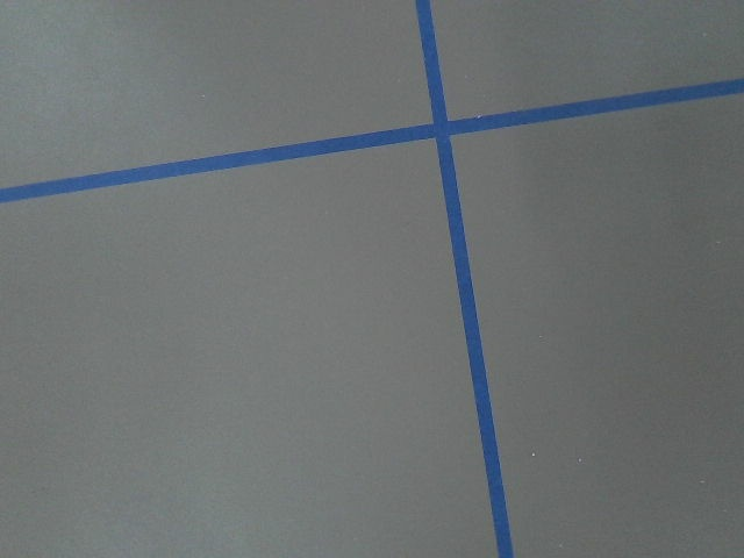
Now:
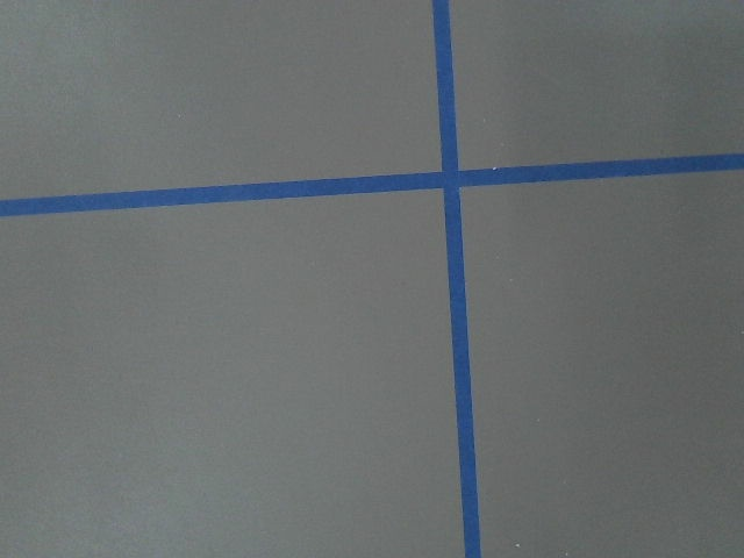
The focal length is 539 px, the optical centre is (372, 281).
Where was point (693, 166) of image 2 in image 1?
[664, 98]
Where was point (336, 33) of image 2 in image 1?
[329, 10]
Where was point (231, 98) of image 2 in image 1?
[240, 75]
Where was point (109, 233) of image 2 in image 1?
[138, 204]
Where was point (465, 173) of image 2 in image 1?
[455, 123]
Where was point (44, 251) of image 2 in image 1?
[80, 226]
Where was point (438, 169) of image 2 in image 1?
[430, 121]
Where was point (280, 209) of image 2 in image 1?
[290, 170]
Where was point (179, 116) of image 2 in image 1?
[194, 95]
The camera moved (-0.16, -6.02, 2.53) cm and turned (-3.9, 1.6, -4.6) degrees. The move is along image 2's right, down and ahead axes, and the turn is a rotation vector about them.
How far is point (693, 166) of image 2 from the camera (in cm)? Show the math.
Match in image 1: (664, 98)
Lens distortion: small
With the camera's turn undone = (664, 98) rotated by (3.9, -1.6, 4.6) degrees = (667, 83)
Shift in y = 83 - 166 = -83 px
Pixels from centre = 83 - 281 = -198 px
Depth = (focal length × move down - pixels from centre × move ahead) / shift = (539 × (-6.02) - (-198) × 2.53) / (-83) = (-3244.78 - (-500.94)) / (-83) = -2743.84 / (-83) = 33.1 cm
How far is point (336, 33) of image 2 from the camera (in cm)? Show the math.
Match in image 1: (329, 10)
Lens distortion: small
With the camera's turn undone = (329, 10) rotated by (3.9, -1.6, 4.6) degrees = (336, -42)
Shift in y = -42 - 33 = -75 px
Pixels from centre = -42 - 281 = -323 px
Depth = (focal length × move down - pixels from centre × move ahead) / shift = (539 × (-6.02) - (-323) × 2.53) / (-75) = (-3244.78 - (-817.19)) / (-75) = -2427.59 / (-75) = 32.4 cm
